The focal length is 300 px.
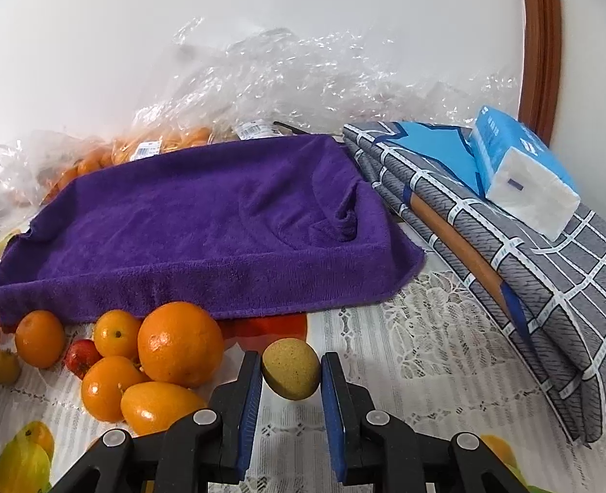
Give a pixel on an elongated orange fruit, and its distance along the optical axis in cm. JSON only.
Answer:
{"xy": [159, 407], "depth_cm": 9.7}

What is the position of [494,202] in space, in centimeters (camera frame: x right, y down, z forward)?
(16.2, -4.3, 21.5)

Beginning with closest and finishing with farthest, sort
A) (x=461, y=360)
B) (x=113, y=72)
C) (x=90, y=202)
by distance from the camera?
(x=461, y=360)
(x=90, y=202)
(x=113, y=72)

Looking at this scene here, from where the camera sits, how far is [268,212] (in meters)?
0.243

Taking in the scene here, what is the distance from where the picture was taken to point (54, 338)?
13.7 cm

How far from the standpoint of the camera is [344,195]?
0.215m

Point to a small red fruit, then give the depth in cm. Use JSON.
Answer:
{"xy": [82, 356], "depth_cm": 12.5}

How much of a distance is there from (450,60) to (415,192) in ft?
1.218

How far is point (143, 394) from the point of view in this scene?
0.101m

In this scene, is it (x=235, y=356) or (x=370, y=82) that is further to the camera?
(x=370, y=82)

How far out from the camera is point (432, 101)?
0.399 metres

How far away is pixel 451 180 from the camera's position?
8.70 inches

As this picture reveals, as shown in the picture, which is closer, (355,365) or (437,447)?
(437,447)

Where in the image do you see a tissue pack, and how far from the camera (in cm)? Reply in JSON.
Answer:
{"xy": [524, 178], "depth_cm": 19.1}

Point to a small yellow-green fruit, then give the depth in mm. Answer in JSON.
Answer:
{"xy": [291, 367], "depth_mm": 104}

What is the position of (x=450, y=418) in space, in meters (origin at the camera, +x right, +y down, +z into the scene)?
(0.073, 0.080, 0.114)

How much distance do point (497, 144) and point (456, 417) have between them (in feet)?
0.729

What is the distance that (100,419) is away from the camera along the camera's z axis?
102 millimetres

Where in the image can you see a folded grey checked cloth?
(553, 275)

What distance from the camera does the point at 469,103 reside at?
0.394m

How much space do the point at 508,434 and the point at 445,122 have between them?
0.405 metres

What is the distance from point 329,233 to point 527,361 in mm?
159
